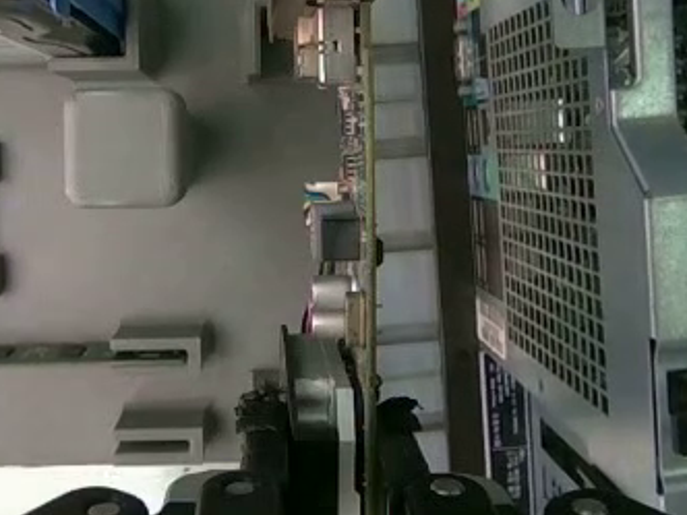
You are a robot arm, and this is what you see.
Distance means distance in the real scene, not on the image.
what is distance between the spot at (499,32) and the spot at (634,263)
Roughly is fine.
Answer:
The real-world distance between the spot at (499,32) and the spot at (634,263) is approximately 113mm.
What's the distance from my viewpoint to the spot at (607,133)? Roughly is fine.
Answer:
The depth of the spot at (607,133) is 198mm.
The spot at (665,123) is how far from the camera? Roughly is fine.
Answer:
Along the camera's viewing axis, the spot at (665,123) is 195mm out.
What is the depth value of the spot at (663,15)? Roughly is fine.
Answer:
The distance from the camera to the spot at (663,15) is 193mm.
Could you estimate how far the spot at (619,265) is from the camera? Roughly is fine.
Answer:
Relative to the camera, the spot at (619,265) sits at a depth of 201mm.
distance from camera to the spot at (576,274)? Roughly is fine.
Answer:
The spot at (576,274) has a depth from the camera of 230mm.
Can you tell if the spot at (499,32) is more than 190mm away from the camera?
Answer:
yep
Range to the spot at (634,263)? Roughly is fine.
Answer:
Relative to the camera, the spot at (634,263) sits at a depth of 193mm.
